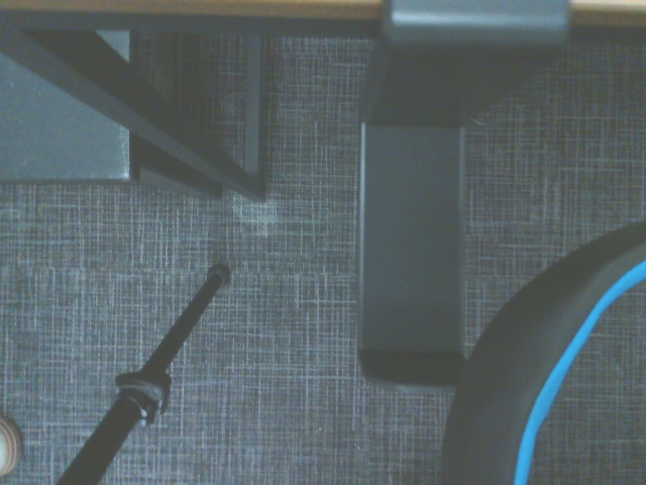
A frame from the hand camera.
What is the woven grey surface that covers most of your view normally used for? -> Covering a floor
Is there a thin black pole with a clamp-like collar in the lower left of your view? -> Yes, there is.
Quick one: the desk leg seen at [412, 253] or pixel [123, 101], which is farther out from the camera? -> pixel [123, 101]
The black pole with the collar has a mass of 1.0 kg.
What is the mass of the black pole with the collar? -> 1.0 kg
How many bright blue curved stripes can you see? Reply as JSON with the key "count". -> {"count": 1}
